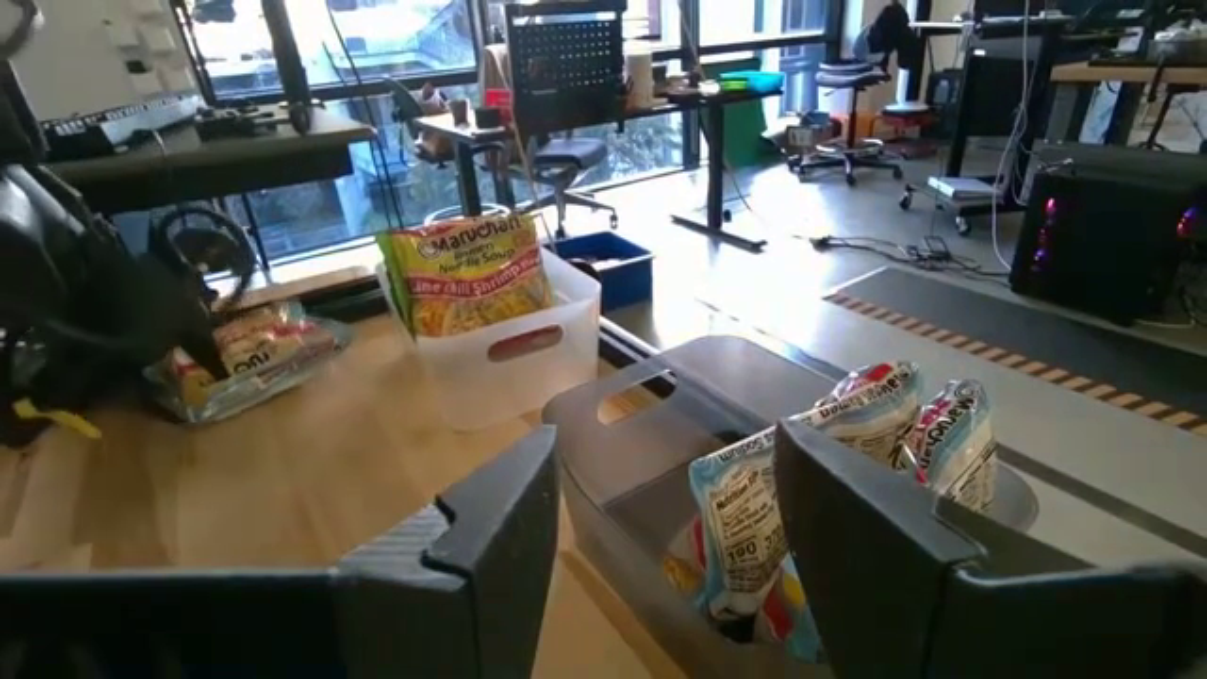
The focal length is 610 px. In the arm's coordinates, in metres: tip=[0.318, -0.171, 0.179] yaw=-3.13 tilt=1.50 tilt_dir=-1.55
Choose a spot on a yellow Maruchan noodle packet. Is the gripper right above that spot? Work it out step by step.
Yellow Maruchan noodle packet: at (462, 263)
Going straight down, the gripper lands: below the image
Gap right in the image ≈ -0.148 m
Gap up in the image ≈ 0.410 m
Image right, in the arm's axes = (cos(yaw), sin(yaw)) = (cos(-3.13), sin(-3.13)) = (-1.000, -0.012)
Image up, in the arm's axes = (-sin(yaw), cos(yaw)) = (0.012, -1.000)
Move = gap right × image right + gap up × image up = -0.148 × (-1.000, -0.012) + 0.410 × (0.012, -1.000) = (0.153, -0.408) m
Goal = tip + move = (0.318, -0.171) + (0.153, -0.408) = (0.471, -0.579) m
Length of the move = √(0.153² + (-0.408)²) = 0.436 m
Lined up (within 0.02 m)? 0.436 ≥ 0.02, so no
